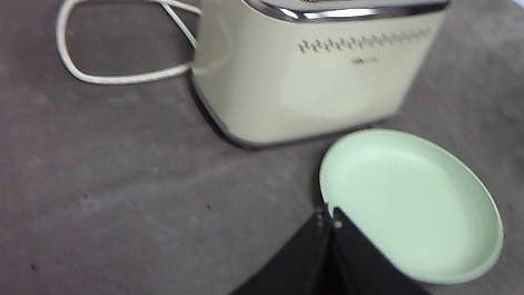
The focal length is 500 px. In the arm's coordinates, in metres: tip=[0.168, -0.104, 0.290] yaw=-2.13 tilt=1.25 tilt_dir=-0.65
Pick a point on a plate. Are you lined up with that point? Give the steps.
Plate: pixel (409, 206)
Where the gripper would land, going straight down: below the image
Offset right in the image ≈ 0.164 m
Offset up in the image ≈ 0.283 m
Image right, in the arm's axes = (cos(yaw), sin(yaw)) = (cos(-2.13), sin(-2.13)) = (-0.531, -0.848)
Image up, in the arm's axes = (-sin(yaw), cos(yaw)) = (0.848, -0.531)
Move = offset right * image right + offset up * image up = 0.164 * (-0.531, -0.848) + 0.283 * (0.848, -0.531) = (0.153, -0.289) m
Goal = tip + move = (0.168, -0.104) + (0.153, -0.289) = (0.321, -0.393) m
Distance to move = sqrt(0.153^2 + (-0.289)^2) = 0.327 m
Lined up (within 0.02 m)? 0.327 >= 0.02, so no
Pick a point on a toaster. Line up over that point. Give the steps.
Toaster: pixel (315, 50)
Where the gripper would land, going straight down: below the image
Offset right in the image ≈ 0.025 m
Offset up in the image ≈ 0.325 m
Image right, in the arm's axes = (cos(yaw), sin(yaw)) = (cos(-2.13), sin(-2.13)) = (-0.531, -0.848)
Image up, in the arm's axes = (-sin(yaw), cos(yaw)) = (0.848, -0.531)
Move = offset right * image right + offset up * image up = 0.025 * (-0.531, -0.848) + 0.325 * (0.848, -0.531) = (0.262, -0.194) m
Goal = tip + move = (0.168, -0.104) + (0.262, -0.194) = (0.430, -0.298) m
Distance to move = sqrt(0.262^2 + (-0.194)^2) = 0.326 m
Already lined up (within 0.02 m)? 0.326 >= 0.02, so no
